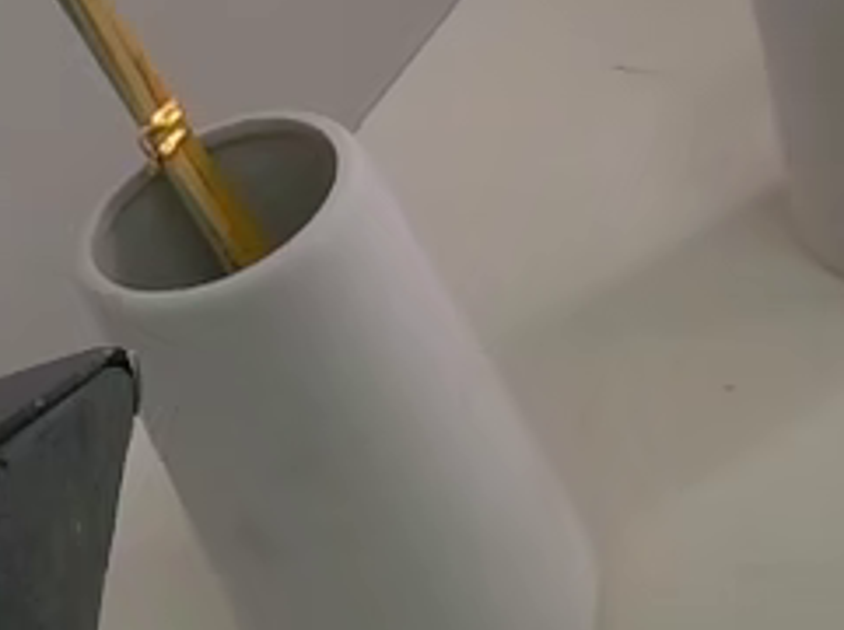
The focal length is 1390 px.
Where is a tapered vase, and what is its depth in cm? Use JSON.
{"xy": [337, 449], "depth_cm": 24.8}
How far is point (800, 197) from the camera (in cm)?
37.5
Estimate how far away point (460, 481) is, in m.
0.269
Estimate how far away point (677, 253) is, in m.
0.406
